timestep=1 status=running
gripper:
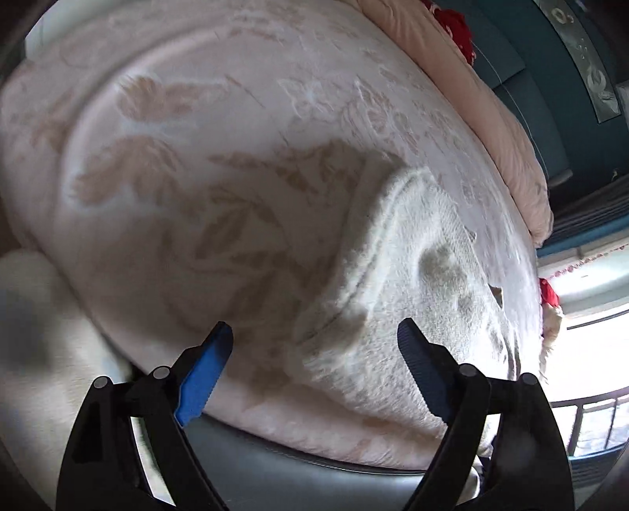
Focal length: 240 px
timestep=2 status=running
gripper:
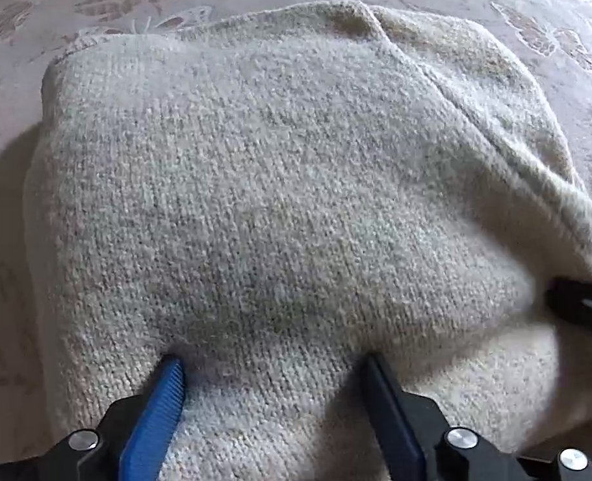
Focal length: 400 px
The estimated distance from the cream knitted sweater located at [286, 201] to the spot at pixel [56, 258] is 7.6 centimeters.
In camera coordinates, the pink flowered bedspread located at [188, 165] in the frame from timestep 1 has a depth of 11.8 centimeters.
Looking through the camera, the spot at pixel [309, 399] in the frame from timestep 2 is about 10.5 centimeters away.
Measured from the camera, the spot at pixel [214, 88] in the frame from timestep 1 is 13.7 centimeters away.
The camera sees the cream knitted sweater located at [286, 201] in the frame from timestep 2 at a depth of 12.3 centimeters.
